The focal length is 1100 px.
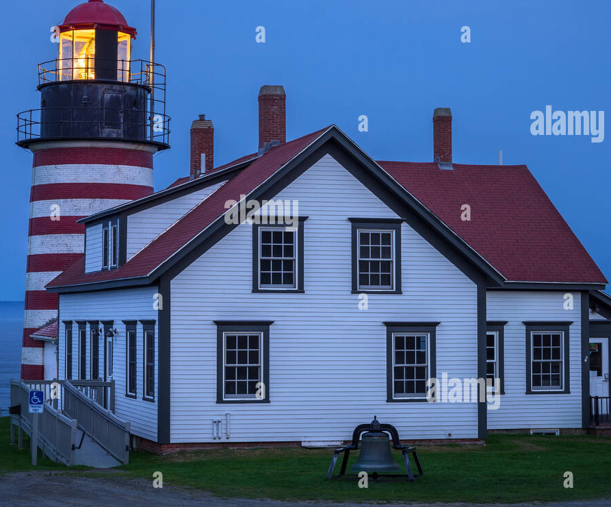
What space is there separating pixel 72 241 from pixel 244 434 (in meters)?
13.8

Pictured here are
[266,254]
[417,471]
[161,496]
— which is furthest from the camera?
[266,254]

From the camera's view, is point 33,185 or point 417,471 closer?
point 417,471

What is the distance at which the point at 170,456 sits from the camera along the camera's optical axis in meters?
24.5

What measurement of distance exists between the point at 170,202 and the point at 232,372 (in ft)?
19.6

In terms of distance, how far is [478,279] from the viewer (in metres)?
27.8

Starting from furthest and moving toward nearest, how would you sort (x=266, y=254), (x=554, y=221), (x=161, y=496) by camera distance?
(x=554, y=221), (x=266, y=254), (x=161, y=496)

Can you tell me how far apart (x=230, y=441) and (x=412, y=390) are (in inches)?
188

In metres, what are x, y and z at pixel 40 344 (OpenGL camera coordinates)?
(-9.09, -3.11, -37.44)

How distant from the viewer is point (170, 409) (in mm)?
24925

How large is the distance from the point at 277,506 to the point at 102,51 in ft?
78.9

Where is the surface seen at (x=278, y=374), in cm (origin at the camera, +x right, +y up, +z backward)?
(-64, -283, -2588)

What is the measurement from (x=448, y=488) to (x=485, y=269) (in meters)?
9.37

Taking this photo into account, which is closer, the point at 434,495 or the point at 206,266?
the point at 434,495

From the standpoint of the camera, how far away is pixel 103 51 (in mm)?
37544

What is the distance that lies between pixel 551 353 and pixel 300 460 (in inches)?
378

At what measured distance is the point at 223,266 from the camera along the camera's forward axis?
25634 mm

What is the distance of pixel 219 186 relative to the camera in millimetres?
30493

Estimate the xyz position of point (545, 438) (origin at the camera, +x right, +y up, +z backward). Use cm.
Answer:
(620, -478, -2879)

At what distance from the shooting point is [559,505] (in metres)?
17.1

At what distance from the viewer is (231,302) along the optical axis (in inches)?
1011

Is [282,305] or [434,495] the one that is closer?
[434,495]

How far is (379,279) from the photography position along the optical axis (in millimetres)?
27100
